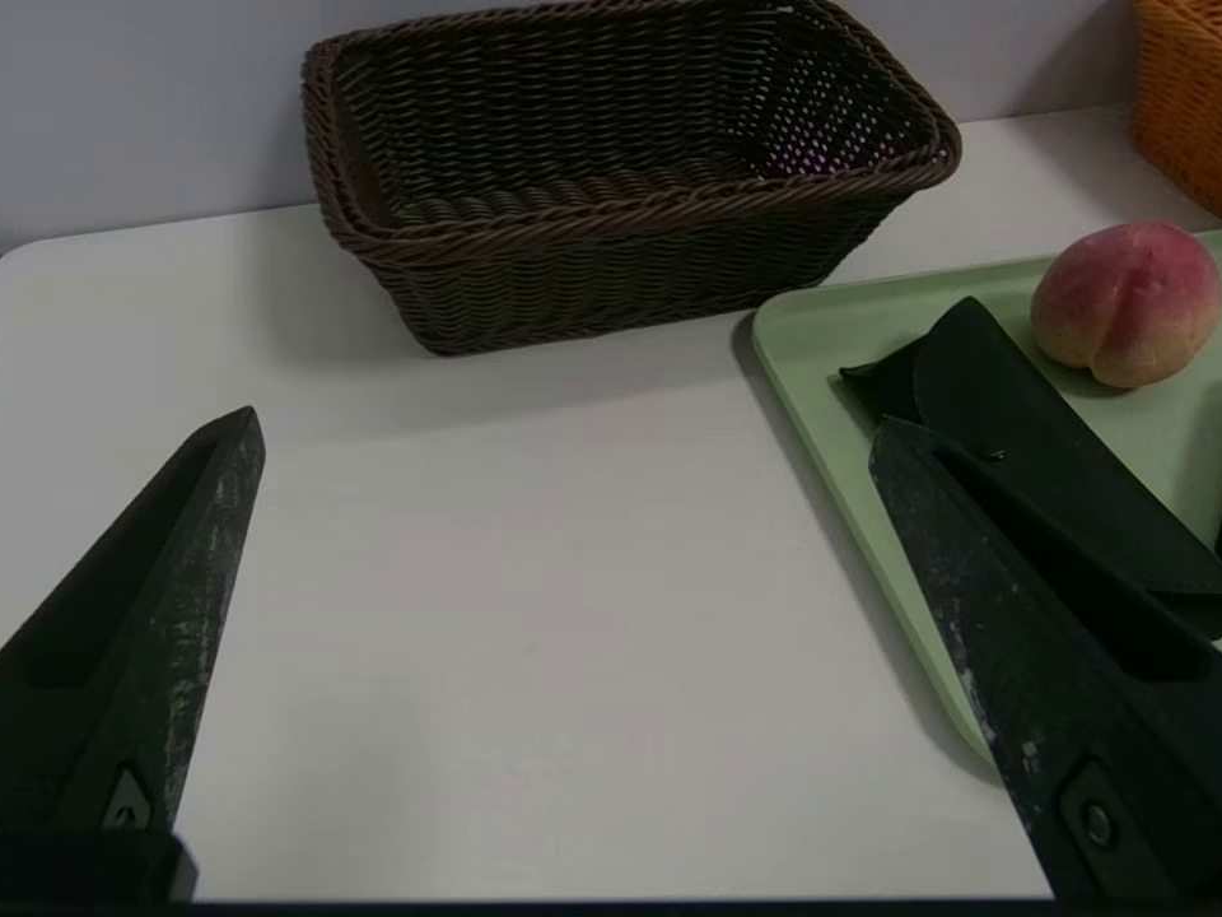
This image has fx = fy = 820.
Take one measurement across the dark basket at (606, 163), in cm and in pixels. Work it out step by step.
Physical span ≈ 29.6 cm
Edge pixels: (321, 204), (942, 113)
Span in pixels = sqrt((942 - 321)^2 + (204 - 113)^2) = 628 px
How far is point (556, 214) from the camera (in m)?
0.347
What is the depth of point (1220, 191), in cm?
48.2
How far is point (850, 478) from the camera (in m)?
0.373
